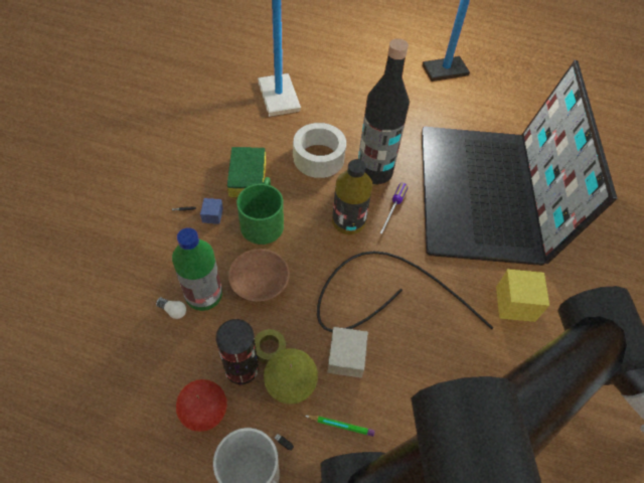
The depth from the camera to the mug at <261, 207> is 104 cm.
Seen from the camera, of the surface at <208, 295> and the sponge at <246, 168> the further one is the sponge at <246, 168>.
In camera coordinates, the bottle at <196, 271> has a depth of 82 cm.
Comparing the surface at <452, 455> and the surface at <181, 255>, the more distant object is the surface at <181, 255>.
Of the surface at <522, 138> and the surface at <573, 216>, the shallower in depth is the surface at <573, 216>.
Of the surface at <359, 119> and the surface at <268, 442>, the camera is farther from the surface at <359, 119>.
